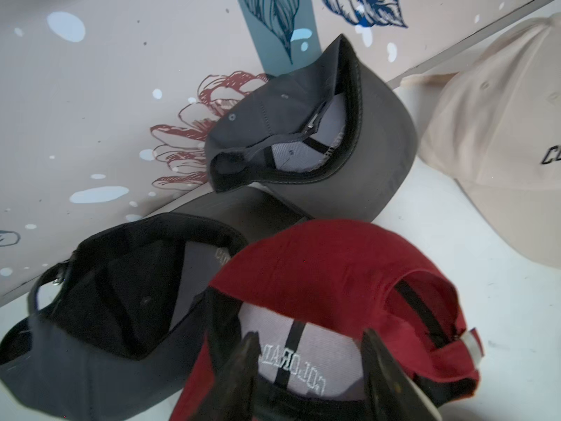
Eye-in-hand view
Prompt: To grab the black cap near (351, 135), should the gripper head left or right in the camera's view?
Response: right

Prompt: A lid slides in horizontally and hides the black cap near (351, 135) only after hiding the tan cap near (526, 127). From which side of the image does it enter: left or right?
Response: right

